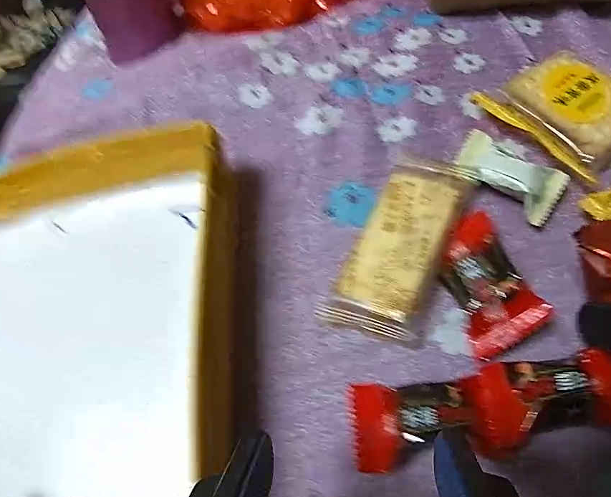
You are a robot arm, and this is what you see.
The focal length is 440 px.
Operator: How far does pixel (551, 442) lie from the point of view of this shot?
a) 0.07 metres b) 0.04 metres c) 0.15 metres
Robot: c
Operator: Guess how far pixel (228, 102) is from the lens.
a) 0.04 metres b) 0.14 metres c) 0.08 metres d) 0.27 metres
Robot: d
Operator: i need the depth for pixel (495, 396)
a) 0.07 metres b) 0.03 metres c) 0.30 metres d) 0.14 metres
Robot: d
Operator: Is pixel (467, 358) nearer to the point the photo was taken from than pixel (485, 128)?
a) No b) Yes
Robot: b
